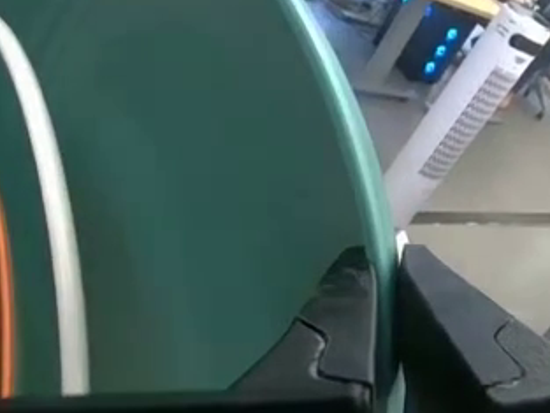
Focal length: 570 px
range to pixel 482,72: 1.6 m
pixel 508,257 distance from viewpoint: 2.3 m
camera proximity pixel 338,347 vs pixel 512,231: pixel 338,347
